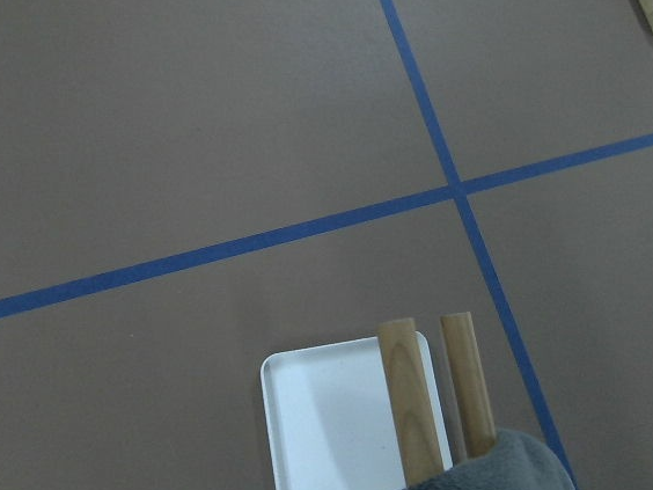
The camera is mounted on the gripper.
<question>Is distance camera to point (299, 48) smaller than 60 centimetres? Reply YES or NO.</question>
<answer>YES</answer>
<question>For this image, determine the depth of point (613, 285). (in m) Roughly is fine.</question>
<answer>0.39 metres</answer>
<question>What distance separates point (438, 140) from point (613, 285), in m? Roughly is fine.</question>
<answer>0.17 metres</answer>
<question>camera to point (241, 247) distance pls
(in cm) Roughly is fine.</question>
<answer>33 centimetres</answer>
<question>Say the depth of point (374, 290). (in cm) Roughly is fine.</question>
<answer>35 centimetres</answer>
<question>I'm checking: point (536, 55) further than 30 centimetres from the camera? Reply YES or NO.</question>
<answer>YES</answer>
